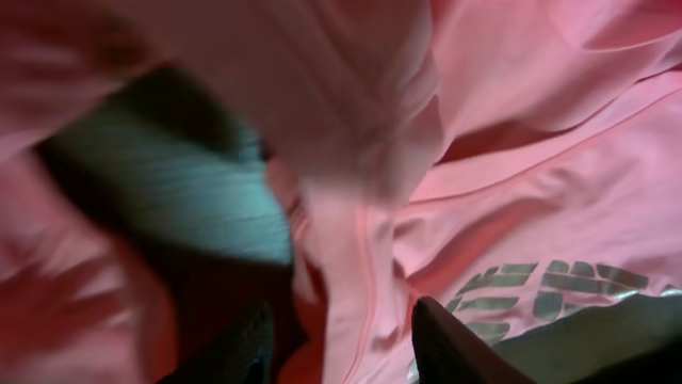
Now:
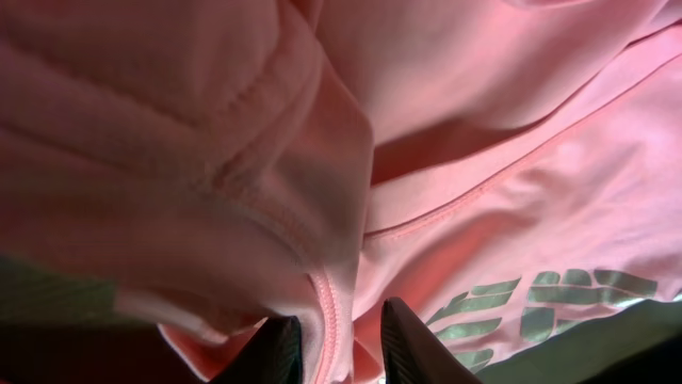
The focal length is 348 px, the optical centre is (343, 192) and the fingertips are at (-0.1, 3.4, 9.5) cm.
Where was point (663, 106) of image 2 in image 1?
[660, 130]
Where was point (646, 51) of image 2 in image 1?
[650, 87]
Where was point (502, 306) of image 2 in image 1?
[521, 287]
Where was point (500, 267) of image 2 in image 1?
[525, 247]
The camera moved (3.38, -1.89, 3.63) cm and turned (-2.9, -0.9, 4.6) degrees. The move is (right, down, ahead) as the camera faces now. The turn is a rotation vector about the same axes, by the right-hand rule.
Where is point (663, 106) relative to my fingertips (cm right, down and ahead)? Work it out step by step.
Match in image 1: (660, 130)
Lens distortion: small
Without the rotation = (660, 130) rotated by (2.9, 0.9, -4.6) degrees = (667, 84)
Shift in y = 84 - 106 = -22 px
Pixels from centre = 84 - 192 = -108 px
Depth = (focal length · move down - pixels from centre · move ahead) / shift = (348 · (-1.89) - (-108) · 3.63) / (-22) = (-657.72 - (-392.04)) / (-22) = -265.68 / (-22) = 12.1 cm
Right of the camera ≈ 11.3 cm
Down from the camera ≈ -3.0 cm
From the fingertips = (right, down, depth) - fingertips = (11.3, -3.0, 12.1) - (-0.1, 3.4, 9.5) = (11.4, -6.4, 2.6) cm
If I closed now, would that point be between the fingertips? no
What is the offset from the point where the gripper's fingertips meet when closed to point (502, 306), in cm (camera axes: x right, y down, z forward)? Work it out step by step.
Match in image 1: (521, 287)
Lens distortion: small
Without the rotation = (521, 287) rotated by (2.9, 0.9, -4.6) degrees = (532, 254)
Shift in y = 254 - 306 = -52 px
Pixels from centre = 254 - 192 = 62 px
Depth = (focal length · move down - pixels from centre · move ahead) / shift = (348 · (-1.89) - 62 · 3.63) / (-52) = (-657.72 - 225.06) / (-52) = -882.78 / (-52) = 17.0 cm
Right of the camera = (x - centre x) · depth / focal length = (502 - 343) · 17.0 / 348 = 7.8 cm
Down from the camera = (y - centre y) · depth / focal length = (306 - 192) · 17.0 / 348 = 5.6 cm
From the fingertips = (right, down, depth) - fingertips = (7.8, 5.6, 17.0) - (-0.1, 3.4, 9.5) = (7.9, 2.2, 7.5) cm
If I closed now, would that point be between the fingertips? no
